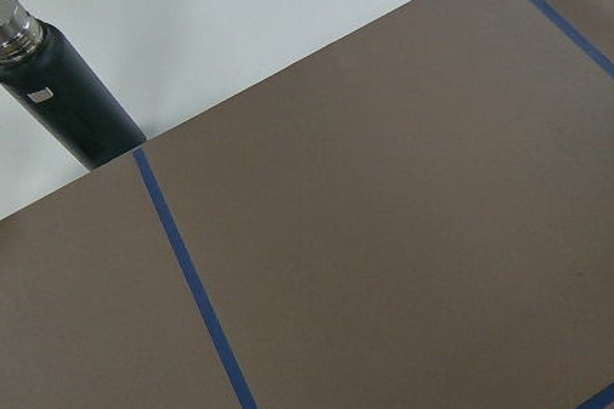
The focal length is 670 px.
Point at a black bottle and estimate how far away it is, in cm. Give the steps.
Position in the image: (33, 59)
Edge pixels: (25, 106), (78, 54)
Size in the image = sqrt((78 - 25)^2 + (106 - 54)^2) = 74 px
Actual size ≈ 6.6 cm
Distance from the camera = focal length * actual size / size in the image = 670 * 6.6 / 74 = 59.8 cm
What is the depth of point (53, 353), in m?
0.529
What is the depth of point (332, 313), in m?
0.514
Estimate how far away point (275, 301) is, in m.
0.526
